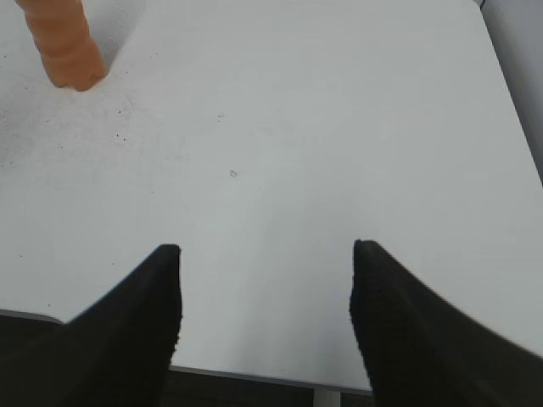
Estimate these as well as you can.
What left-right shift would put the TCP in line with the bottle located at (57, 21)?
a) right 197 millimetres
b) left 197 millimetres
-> b) left 197 millimetres
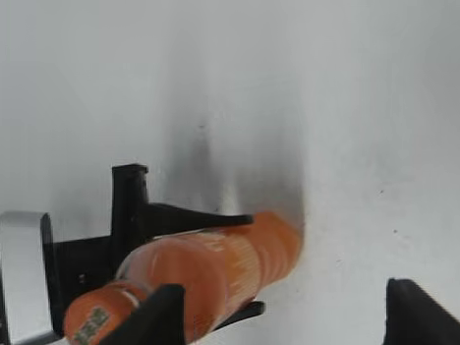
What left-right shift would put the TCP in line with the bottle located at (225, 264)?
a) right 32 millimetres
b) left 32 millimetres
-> b) left 32 millimetres
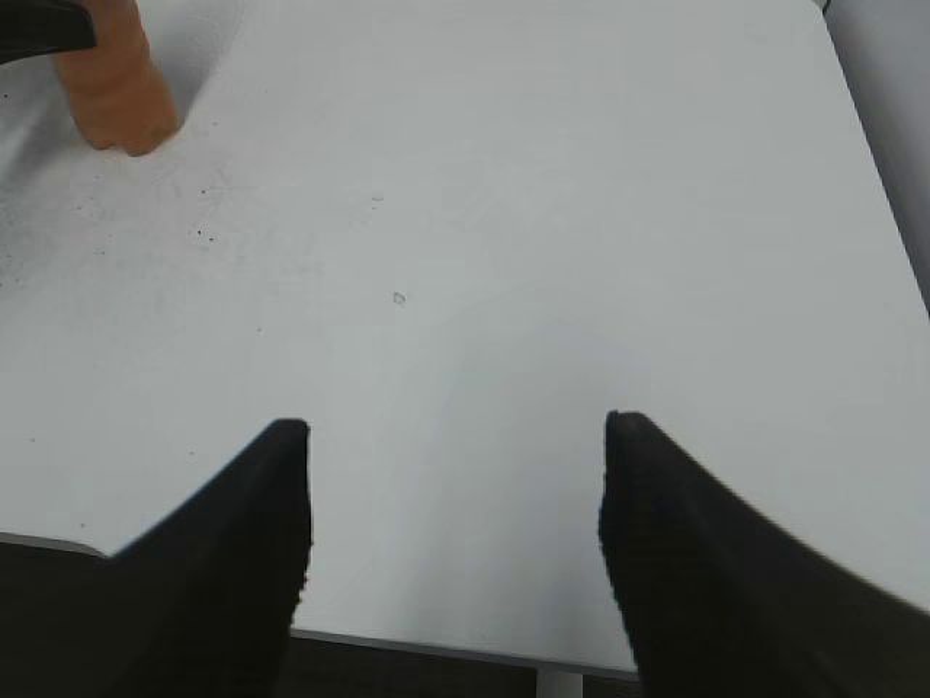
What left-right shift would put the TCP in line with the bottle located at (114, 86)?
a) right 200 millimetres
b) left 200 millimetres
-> b) left 200 millimetres
